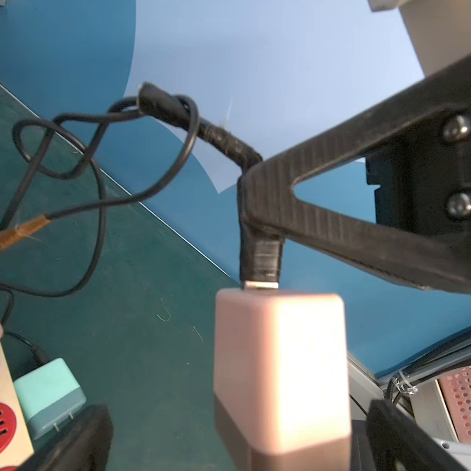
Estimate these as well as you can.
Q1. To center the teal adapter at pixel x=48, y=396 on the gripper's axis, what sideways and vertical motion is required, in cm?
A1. It's 15.5 centimeters left and 11.8 centimeters down in the gripper's frame.

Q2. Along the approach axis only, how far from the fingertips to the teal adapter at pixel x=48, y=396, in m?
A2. 0.087 meters ahead.

